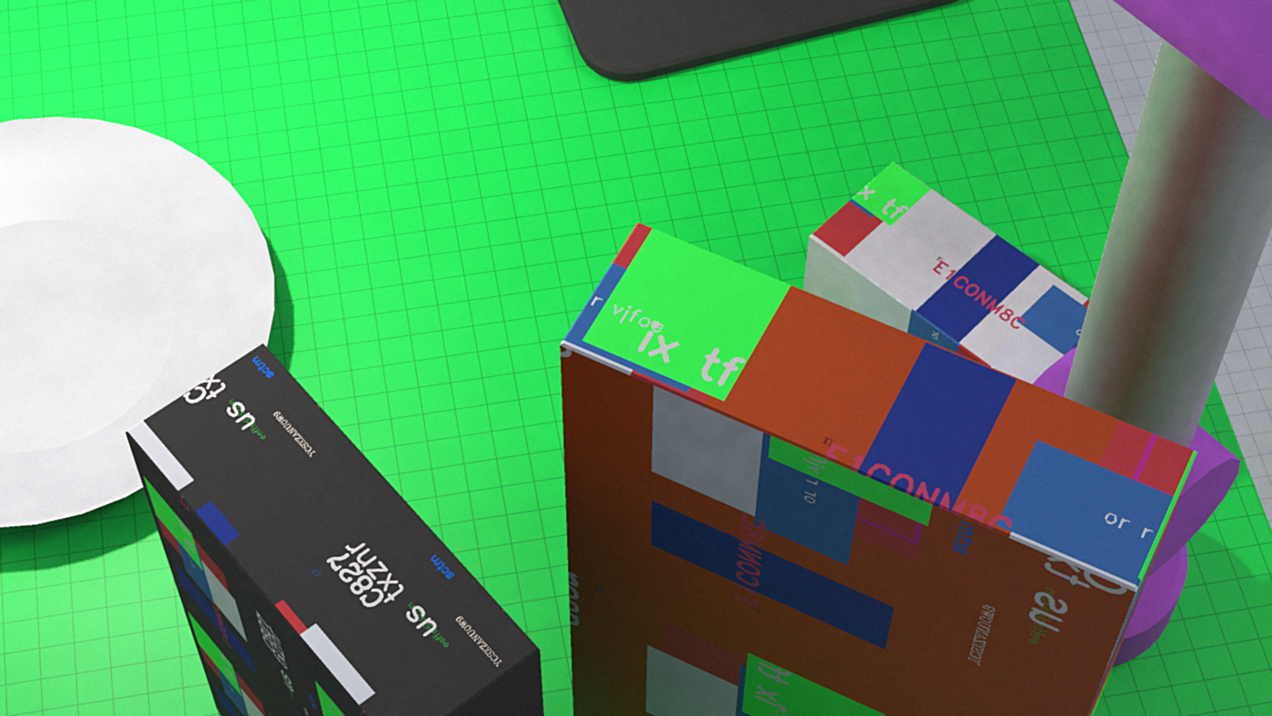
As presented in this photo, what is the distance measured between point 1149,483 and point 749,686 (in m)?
0.213

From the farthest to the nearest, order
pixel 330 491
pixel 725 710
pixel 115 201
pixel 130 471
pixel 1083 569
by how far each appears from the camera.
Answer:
pixel 115 201
pixel 130 471
pixel 725 710
pixel 330 491
pixel 1083 569

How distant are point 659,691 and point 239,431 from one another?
8.25 inches

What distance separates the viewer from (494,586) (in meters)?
1.039

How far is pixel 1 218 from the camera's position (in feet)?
3.750

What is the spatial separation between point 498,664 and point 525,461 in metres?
0.312

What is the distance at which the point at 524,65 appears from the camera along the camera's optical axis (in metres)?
1.206

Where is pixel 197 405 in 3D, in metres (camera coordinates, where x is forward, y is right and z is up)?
(0.823, -0.154, -0.017)

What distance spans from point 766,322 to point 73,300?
477 mm

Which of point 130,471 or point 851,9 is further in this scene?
point 851,9

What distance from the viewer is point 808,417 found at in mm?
736

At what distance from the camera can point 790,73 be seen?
120.4cm

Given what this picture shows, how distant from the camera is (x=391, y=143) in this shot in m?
1.177

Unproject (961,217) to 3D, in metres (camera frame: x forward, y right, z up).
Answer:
(1.071, 0.149, 0.064)

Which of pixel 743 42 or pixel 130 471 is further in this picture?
pixel 743 42

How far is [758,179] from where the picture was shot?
1166 mm

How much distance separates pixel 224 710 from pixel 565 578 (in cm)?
16.0

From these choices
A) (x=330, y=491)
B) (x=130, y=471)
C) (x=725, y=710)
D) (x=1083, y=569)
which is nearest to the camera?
(x=1083, y=569)

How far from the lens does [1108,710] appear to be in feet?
3.307

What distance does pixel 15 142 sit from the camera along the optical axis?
1152 millimetres

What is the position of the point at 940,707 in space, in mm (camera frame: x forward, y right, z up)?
(821, 107, -122)

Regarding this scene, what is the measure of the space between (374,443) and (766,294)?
362 millimetres

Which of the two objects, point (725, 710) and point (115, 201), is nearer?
point (725, 710)
